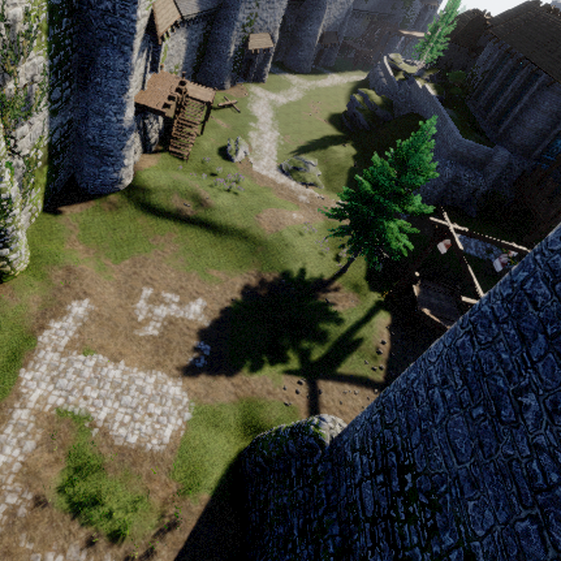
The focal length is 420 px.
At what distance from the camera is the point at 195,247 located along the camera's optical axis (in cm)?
2682

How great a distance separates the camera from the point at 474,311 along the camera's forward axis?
947 centimetres

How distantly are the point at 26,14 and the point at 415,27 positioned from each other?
83482mm

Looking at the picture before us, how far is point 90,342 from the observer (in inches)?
732

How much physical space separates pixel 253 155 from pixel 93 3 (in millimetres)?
19906

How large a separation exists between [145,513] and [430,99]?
43480 mm

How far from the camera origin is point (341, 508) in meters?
12.2

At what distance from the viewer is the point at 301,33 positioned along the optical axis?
5798 centimetres

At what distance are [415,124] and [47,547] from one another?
44.0 m

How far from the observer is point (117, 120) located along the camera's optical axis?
23476 millimetres

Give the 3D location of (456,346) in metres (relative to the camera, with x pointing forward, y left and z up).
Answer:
(9.59, -3.72, -1.41)

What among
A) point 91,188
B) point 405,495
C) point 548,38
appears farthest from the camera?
point 548,38

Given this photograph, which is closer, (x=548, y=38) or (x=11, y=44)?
(x=11, y=44)

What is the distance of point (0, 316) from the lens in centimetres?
1733

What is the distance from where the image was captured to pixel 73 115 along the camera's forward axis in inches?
921

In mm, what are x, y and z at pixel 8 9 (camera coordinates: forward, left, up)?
(14114, 10210, 10157)

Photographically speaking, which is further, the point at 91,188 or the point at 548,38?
the point at 548,38

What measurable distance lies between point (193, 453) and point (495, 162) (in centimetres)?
3370

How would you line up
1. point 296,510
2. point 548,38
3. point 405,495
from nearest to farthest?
1. point 405,495
2. point 296,510
3. point 548,38

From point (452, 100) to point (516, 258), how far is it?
2097 centimetres

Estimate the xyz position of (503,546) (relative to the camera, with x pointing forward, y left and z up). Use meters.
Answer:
(7.24, -3.45, -4.18)

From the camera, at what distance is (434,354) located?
10.2m

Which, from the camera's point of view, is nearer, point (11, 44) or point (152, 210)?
point (11, 44)
